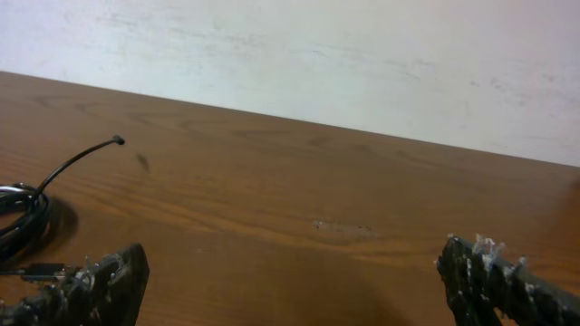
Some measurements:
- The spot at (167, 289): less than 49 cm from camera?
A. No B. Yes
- B
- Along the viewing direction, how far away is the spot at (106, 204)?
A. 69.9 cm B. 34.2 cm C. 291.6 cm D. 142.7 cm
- B
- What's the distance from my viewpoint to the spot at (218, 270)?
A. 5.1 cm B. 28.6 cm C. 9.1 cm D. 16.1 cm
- B
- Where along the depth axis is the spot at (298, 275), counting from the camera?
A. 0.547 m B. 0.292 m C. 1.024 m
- B
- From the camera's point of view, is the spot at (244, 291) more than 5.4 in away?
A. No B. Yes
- B
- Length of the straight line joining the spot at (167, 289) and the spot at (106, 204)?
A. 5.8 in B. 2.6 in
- A
